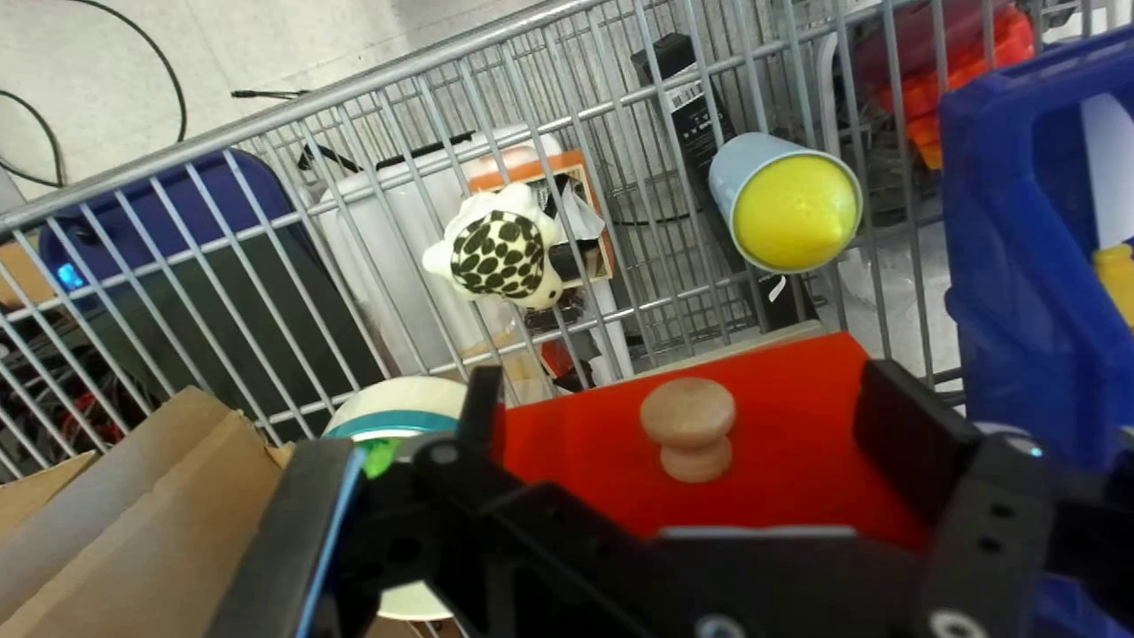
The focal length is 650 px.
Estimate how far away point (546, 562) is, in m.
0.083
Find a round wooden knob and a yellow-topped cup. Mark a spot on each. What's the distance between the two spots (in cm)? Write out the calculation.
Round wooden knob: at (688, 425), depth ≈ 16.2 cm
Yellow-topped cup: at (788, 203), depth ≈ 23.6 cm
Offset across the image ≈ 8.5 cm
Depth offset = 23.6 - 16.2 = 7.4 cm
Total distance = √(offset across the image² + depth offset²) = √(8.5² + 7.4²) = 11.3 cm
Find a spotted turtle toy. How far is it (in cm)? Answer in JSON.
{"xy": [500, 248], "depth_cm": 29.4}
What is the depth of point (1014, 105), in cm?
21.7
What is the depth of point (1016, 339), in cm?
25.9
